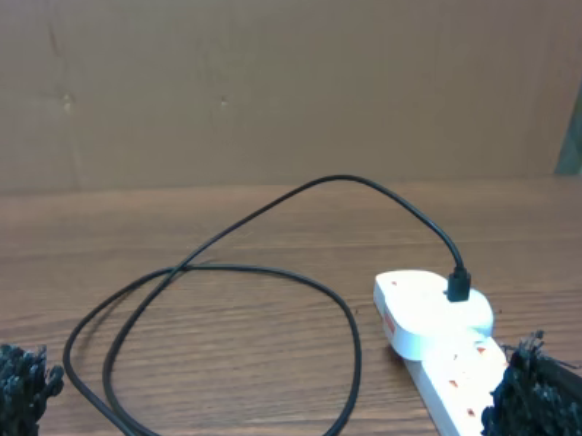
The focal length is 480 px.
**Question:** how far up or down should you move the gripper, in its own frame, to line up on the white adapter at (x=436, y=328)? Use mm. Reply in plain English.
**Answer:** The TCP, moving up or down in the end effector's frame to center on the white adapter at (x=436, y=328), needs to go 132 mm down.

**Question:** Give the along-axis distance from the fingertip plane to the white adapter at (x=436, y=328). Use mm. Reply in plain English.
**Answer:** The approach depth from the fingertips to the white adapter is about 173 mm.

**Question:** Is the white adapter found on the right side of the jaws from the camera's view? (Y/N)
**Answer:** Y

